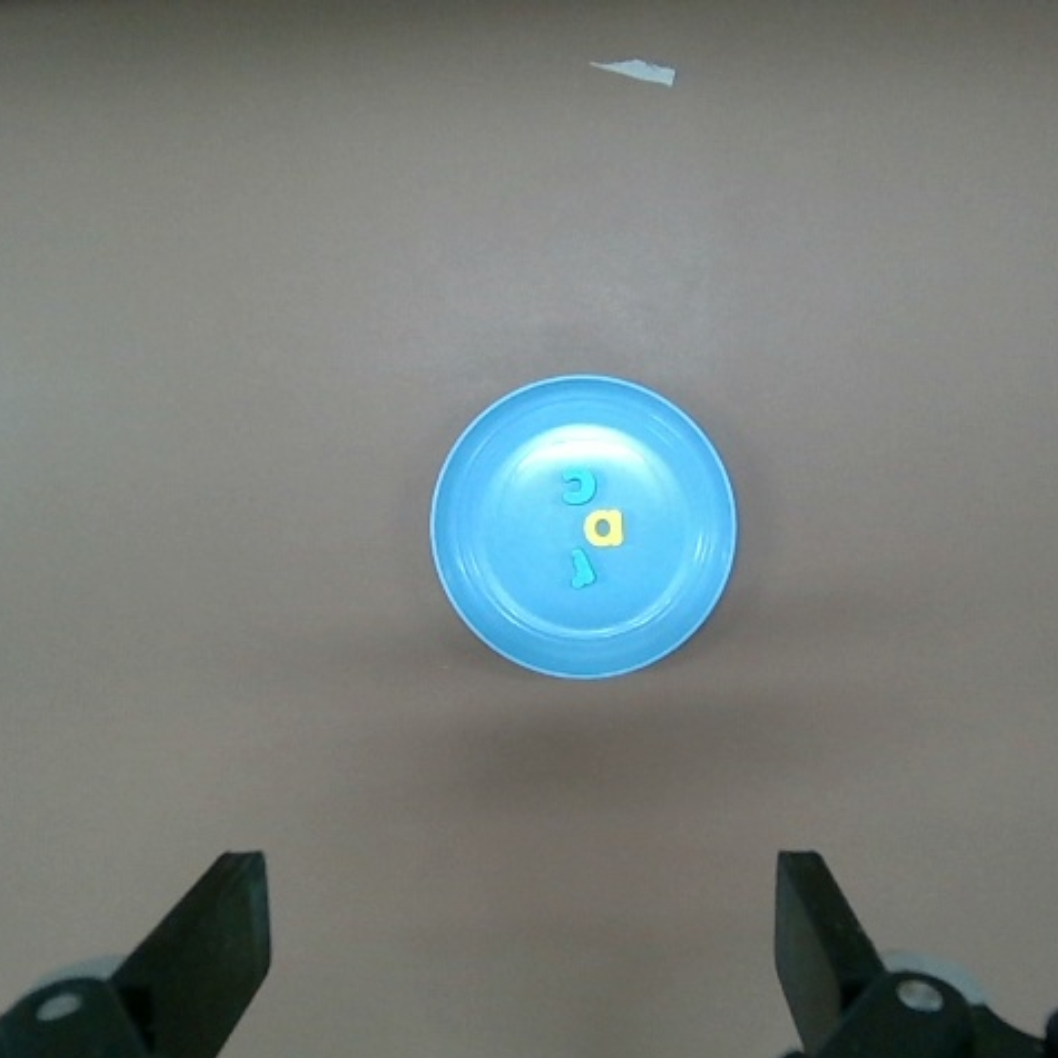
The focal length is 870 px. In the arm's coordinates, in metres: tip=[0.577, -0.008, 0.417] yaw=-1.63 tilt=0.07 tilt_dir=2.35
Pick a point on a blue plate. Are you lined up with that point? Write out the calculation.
Blue plate: at (584, 506)
Where the gripper would land: (594, 548)
Gap right in the picture ≈ -0.007 m
Gap up in the picture ≈ 0.028 m
Picture right, in the arm's axes = (cos(yaw), sin(yaw)) = (cos(-1.63), sin(-1.63)) = (-0.059, -0.998)
Picture up, in the arm's axes = (-sin(yaw), cos(yaw)) = (0.998, -0.059)
Move = gap right × picture right + gap up × picture up = -0.007 × (-0.059, -0.998) + 0.028 × (0.998, -0.059) = (0.028, 0.005) m
New position = tip + move = (0.577, -0.008) + (0.028, 0.005) = (0.605, -0.003) m
Distance to move = √(0.028² + 0.005²) = 0.028 m
Lined up (within 0.02 m)? 0.028 ≥ 0.02, so no
